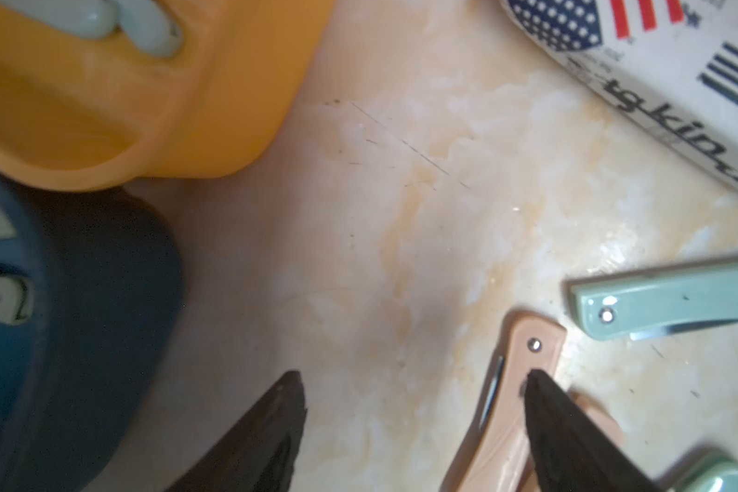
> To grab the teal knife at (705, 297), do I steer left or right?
Right.
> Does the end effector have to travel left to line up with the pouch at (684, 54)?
No.
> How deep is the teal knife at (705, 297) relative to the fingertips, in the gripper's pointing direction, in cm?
About 3.5 centimeters.
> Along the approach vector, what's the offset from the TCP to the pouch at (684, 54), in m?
About 0.053 meters.
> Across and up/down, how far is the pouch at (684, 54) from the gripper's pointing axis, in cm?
Right: 9.2 centimeters, then up: 8.4 centimeters.
